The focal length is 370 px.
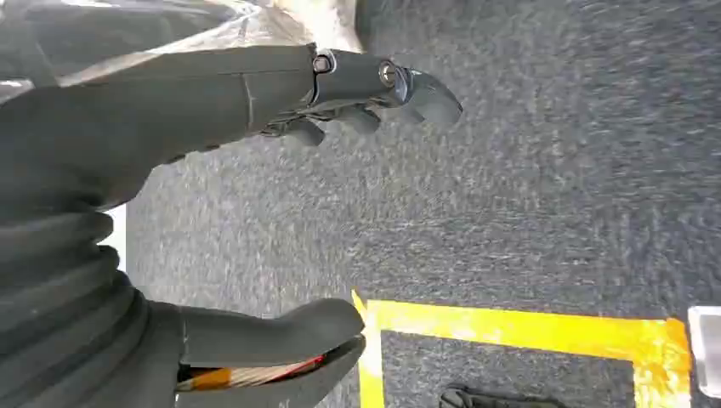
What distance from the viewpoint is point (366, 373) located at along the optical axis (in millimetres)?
839

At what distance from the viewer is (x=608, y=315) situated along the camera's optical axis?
22.36 inches

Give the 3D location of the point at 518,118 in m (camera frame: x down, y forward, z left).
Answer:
(-0.162, 0.642, -0.262)

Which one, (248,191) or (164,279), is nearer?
(248,191)

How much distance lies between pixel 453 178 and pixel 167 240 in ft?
3.709

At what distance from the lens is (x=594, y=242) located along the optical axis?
1.895 ft

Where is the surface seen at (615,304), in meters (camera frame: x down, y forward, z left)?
(0.146, 0.561, -0.381)

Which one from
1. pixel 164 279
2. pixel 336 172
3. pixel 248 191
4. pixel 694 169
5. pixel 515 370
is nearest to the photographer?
pixel 694 169

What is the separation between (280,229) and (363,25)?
21.69 inches

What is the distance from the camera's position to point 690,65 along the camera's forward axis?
0.511 metres

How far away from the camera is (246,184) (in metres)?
1.080

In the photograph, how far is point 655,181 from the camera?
0.533 m

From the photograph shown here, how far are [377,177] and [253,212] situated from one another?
1.437 feet

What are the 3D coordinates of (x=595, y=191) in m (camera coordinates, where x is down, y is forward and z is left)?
(-0.030, 0.576, -0.358)

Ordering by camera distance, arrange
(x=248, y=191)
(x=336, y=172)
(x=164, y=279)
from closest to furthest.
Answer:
(x=336, y=172)
(x=248, y=191)
(x=164, y=279)

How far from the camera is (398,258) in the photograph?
787 mm

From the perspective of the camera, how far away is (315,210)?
92.3 cm

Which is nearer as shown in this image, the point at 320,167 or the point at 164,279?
the point at 320,167

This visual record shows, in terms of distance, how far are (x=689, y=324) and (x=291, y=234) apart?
811mm

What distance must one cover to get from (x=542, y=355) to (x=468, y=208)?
28.5 cm

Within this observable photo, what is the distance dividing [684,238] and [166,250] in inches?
57.93

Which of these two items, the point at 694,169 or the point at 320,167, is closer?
the point at 694,169

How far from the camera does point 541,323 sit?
624 millimetres
